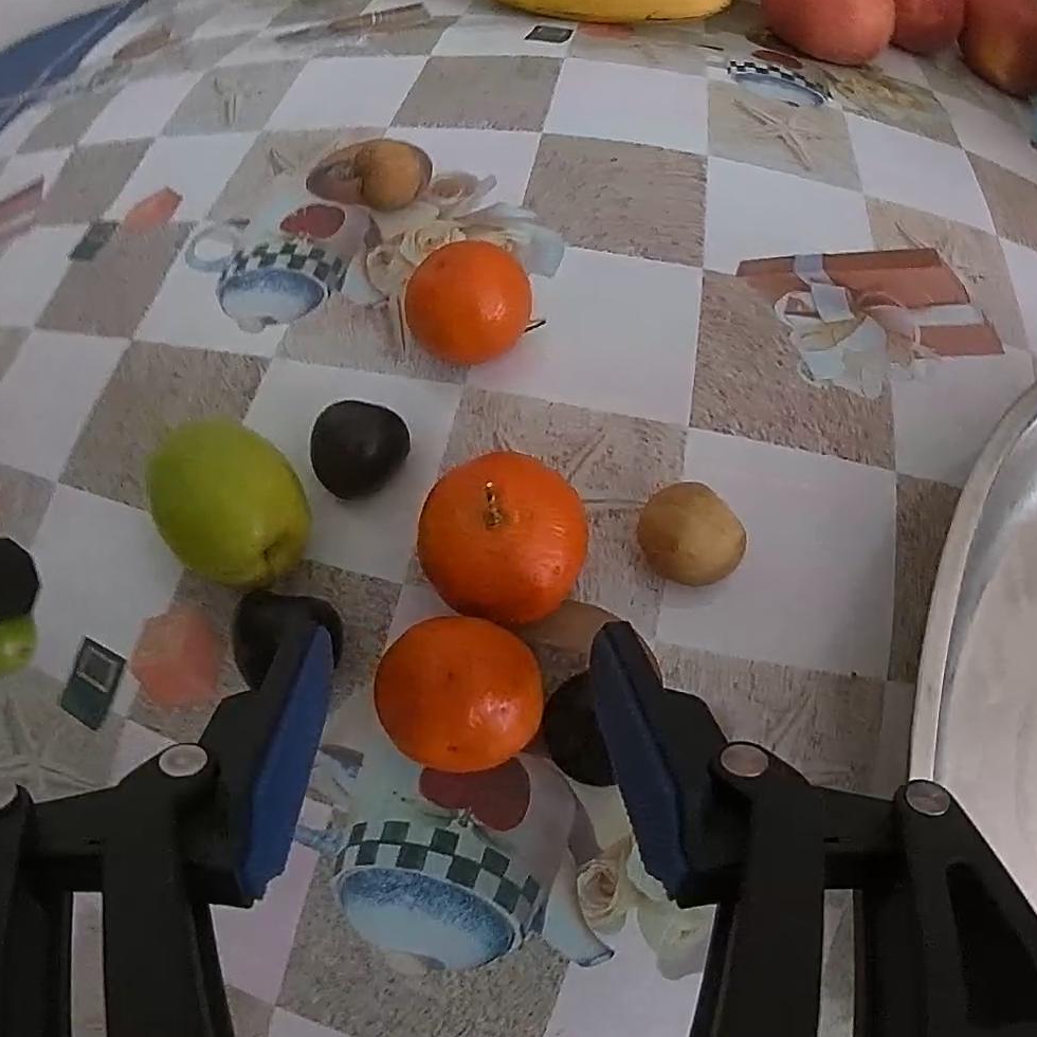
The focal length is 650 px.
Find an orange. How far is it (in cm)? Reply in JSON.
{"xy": [455, 687], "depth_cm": 12.2}
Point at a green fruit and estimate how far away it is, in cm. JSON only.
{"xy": [225, 501], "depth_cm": 14.8}
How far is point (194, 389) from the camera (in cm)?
20.6
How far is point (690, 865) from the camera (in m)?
0.057
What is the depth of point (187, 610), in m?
0.172
